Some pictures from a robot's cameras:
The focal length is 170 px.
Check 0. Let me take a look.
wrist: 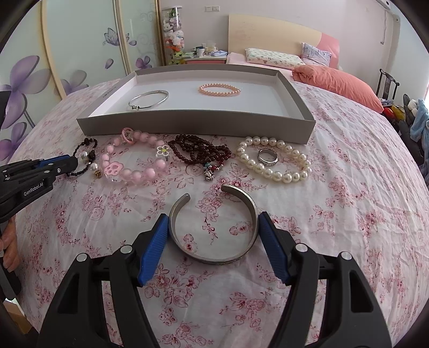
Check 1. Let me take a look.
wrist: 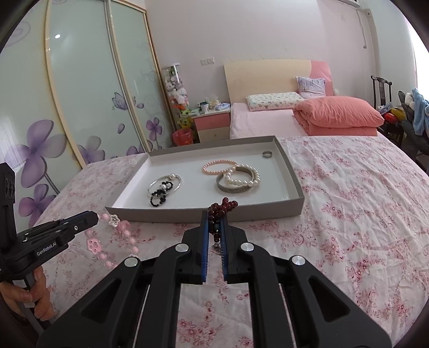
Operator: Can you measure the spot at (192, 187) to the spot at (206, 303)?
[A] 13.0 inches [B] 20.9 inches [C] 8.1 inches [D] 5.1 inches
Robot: [C]
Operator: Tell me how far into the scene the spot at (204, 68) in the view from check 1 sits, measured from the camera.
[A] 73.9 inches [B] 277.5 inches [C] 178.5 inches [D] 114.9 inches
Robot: [A]
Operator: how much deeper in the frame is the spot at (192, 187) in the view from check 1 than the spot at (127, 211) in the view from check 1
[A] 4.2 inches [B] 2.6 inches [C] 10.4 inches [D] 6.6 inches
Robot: [B]
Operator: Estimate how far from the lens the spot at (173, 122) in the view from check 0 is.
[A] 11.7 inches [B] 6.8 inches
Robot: [B]
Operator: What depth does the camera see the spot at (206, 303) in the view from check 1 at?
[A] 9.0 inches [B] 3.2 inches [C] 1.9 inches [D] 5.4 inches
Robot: [D]
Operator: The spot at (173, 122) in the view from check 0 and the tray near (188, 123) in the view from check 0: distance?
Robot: 0.6 inches
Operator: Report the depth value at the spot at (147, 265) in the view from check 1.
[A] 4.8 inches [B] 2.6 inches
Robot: [B]
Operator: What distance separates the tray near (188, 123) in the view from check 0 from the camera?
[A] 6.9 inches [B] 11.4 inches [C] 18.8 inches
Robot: [A]
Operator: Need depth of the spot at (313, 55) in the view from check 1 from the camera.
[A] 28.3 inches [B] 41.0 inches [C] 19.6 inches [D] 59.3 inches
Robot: [D]
